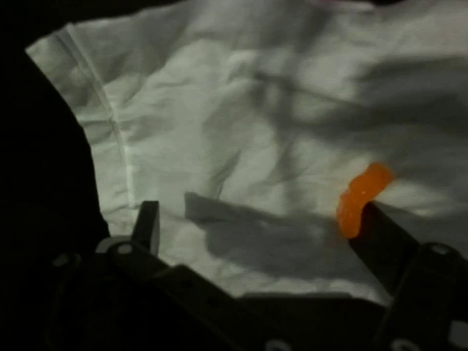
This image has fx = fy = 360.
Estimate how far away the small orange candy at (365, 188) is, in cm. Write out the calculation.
Physical size ≈ 3.5 cm
Endpoints: (340, 229), (381, 164)
Size in pixels = √((381 − 340)² + (229 − 164)²) = 77 px
Distance = focal length × physical size ÷ size in pixels = 360 × 3.5 ÷ 77 = 16.4 cm
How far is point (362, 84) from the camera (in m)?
0.129
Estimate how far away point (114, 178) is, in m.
0.184
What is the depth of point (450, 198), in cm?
14.7
